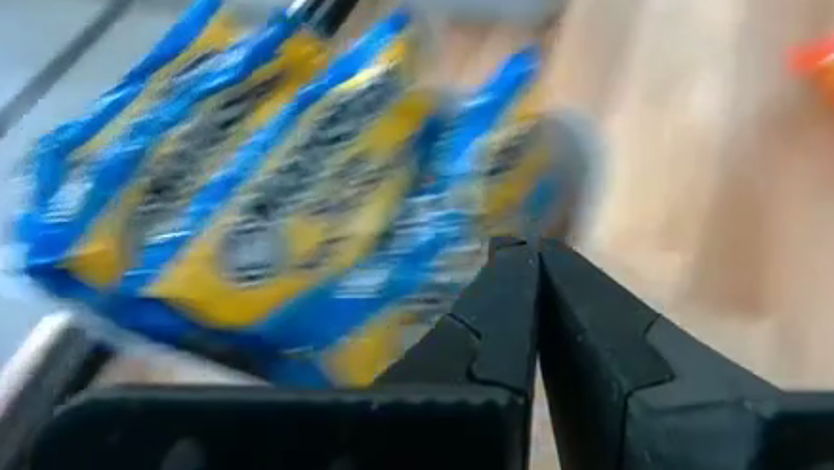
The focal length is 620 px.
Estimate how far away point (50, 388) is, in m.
0.26
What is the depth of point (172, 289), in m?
0.18
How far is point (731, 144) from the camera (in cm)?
32.4
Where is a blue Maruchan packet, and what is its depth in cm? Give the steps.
Pixel: (123, 192)
Opposite edges: (28, 278), (239, 39)
Apparent size = sqrt((239 - 28)^2 + (278 - 39)^2) = 319 px
True size: about 10.1 cm
Depth = focal length * true size / apparent size = 620 * 10.1 / 319 = 19.6 cm
